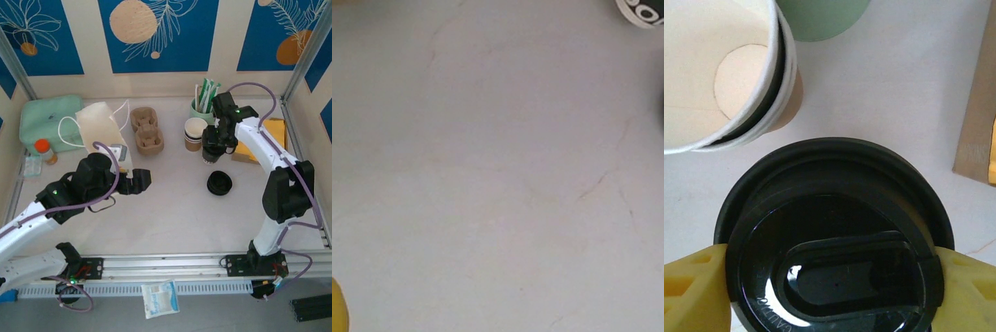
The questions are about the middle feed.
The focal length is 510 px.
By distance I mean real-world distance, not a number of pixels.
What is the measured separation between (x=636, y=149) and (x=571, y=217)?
85 mm

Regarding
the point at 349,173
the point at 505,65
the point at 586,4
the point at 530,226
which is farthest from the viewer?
the point at 586,4

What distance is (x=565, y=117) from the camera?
39.6 centimetres

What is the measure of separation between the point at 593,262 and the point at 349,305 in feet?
0.521

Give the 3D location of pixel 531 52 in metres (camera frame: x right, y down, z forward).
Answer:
(0.026, -0.091, 0.404)

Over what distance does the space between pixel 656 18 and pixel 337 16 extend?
0.789 feet

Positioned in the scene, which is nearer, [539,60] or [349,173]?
[349,173]

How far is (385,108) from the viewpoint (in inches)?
13.98

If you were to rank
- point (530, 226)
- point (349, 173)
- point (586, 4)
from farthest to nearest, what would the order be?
point (586, 4) > point (530, 226) > point (349, 173)

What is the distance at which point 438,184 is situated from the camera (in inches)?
13.82

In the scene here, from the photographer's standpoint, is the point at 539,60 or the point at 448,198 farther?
the point at 539,60

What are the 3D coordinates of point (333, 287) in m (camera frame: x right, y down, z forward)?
(-0.029, 0.022, 0.103)

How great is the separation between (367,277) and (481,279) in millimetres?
68

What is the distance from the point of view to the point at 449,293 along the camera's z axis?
0.333 metres

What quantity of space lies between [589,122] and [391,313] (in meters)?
0.196

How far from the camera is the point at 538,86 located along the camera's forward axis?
1.302ft

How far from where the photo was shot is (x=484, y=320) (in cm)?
33.5

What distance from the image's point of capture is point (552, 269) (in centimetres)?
35.7

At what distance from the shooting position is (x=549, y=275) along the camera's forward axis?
1.165 feet

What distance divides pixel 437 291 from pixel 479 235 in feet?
0.140

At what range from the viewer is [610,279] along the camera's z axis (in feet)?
1.205

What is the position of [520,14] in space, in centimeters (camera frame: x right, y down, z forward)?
(1.8, -12.4, 41.2)
